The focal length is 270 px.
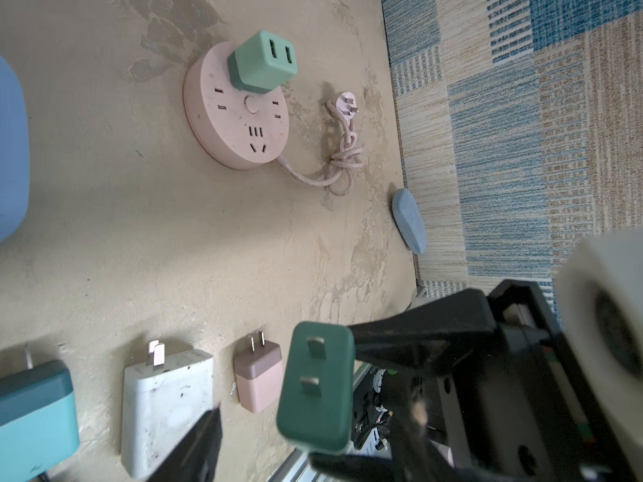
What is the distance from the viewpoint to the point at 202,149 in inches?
8.78

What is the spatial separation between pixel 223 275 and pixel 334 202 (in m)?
0.193

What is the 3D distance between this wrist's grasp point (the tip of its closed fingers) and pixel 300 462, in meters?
0.297

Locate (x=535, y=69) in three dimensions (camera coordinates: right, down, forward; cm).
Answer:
(37.6, -28.4, 48.6)

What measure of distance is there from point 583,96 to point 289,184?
20.48 inches

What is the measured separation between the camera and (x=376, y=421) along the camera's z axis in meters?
0.423

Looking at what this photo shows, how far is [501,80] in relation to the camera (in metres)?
0.517

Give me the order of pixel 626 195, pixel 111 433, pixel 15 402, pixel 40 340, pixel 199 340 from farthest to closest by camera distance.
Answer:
1. pixel 626 195
2. pixel 199 340
3. pixel 111 433
4. pixel 40 340
5. pixel 15 402

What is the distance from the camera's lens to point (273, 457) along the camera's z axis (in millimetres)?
294

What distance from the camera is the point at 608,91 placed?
1.459ft

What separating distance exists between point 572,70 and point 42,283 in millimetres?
717

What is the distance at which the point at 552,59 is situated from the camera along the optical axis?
0.472m

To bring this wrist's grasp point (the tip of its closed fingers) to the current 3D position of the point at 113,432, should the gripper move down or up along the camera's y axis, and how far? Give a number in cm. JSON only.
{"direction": "down", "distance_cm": 7.2}

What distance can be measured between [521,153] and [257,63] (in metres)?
0.530

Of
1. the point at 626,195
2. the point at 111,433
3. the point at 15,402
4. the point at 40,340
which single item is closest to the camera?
the point at 15,402

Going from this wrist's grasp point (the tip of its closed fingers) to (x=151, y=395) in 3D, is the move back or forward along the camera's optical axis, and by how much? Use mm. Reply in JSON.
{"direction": "forward", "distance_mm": 73}

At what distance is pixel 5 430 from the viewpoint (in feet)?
0.405

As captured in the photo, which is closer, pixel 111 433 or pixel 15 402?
pixel 15 402

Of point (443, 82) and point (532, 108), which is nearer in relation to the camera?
point (532, 108)

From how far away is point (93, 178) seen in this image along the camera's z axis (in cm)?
16.5

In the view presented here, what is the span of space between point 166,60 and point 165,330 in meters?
0.194

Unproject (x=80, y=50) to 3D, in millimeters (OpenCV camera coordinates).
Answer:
(-150, -111, 158)

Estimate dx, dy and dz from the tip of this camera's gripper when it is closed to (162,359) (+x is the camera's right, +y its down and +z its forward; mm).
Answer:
(-112, 33, 97)

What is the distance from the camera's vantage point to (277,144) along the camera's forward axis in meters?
0.264

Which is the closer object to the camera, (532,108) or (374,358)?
(374,358)

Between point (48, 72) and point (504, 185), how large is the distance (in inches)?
26.00

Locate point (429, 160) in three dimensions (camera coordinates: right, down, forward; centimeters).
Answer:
(24.4, -17.3, 62.5)
